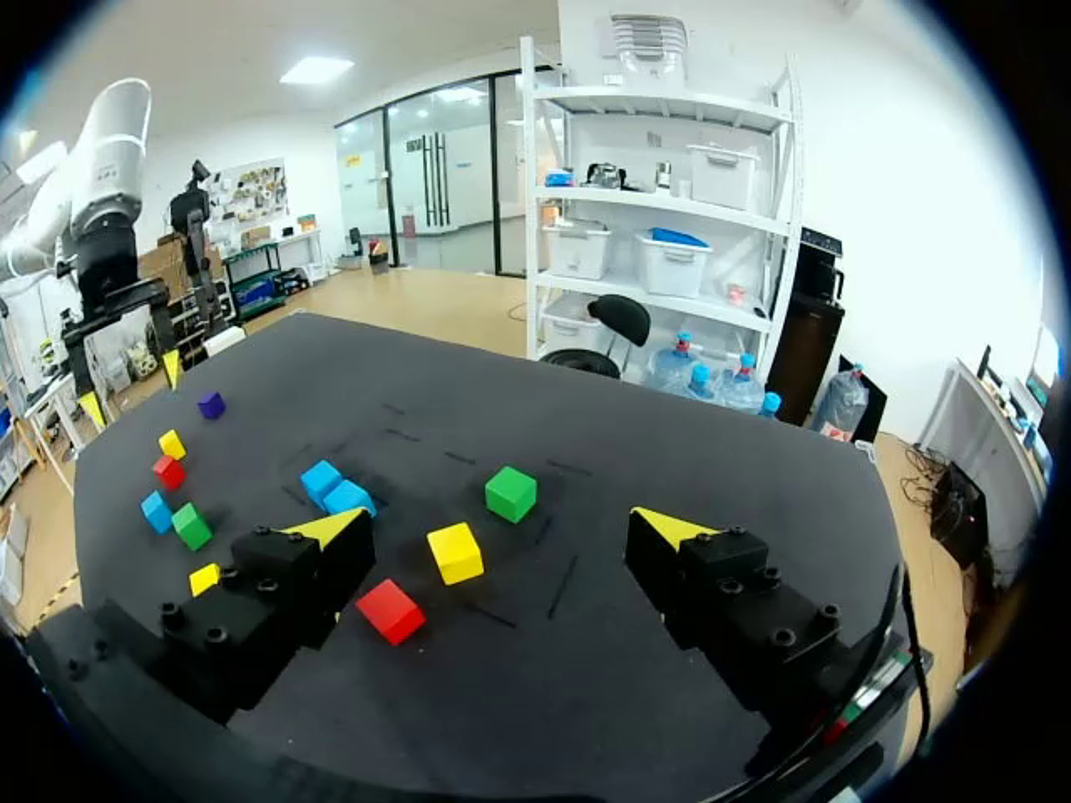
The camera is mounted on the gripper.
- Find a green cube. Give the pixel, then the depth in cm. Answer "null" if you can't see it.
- 511,494, 26.4 cm
